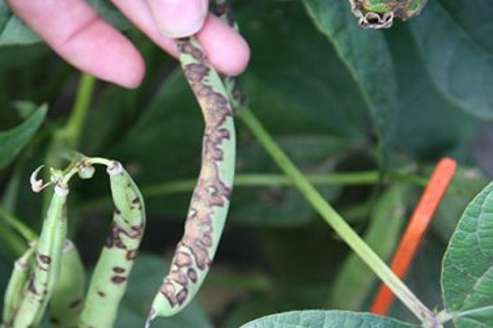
Tell me the width of the diseased bean pod located at 204,190 in the real world. Use centimetres. -> 1.1 cm
will need to grip the green stem located at 268,183, how wide is it
Use centimetres. -> 0.4 cm
How wide is the orange stake where the fingers would close on it (centimetres)? -> 0.6 cm
From the camera, how far is the orange stake (centimetres)? -> 57.8 cm
